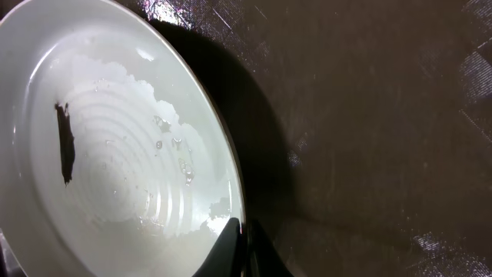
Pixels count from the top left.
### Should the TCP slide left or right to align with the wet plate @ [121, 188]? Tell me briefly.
The wet plate @ [121, 188] lies to the gripper's left.

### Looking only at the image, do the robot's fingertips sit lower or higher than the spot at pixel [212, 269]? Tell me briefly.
The robot's fingertips are higher in the image.

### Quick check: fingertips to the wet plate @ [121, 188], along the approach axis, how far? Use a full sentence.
Measured along the approach axis, the fingertips are short of the wet plate @ [121, 188] by 1.4 in.

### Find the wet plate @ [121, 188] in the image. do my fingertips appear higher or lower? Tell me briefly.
In the image, the fingertips appear lower than the wet plate @ [121, 188].

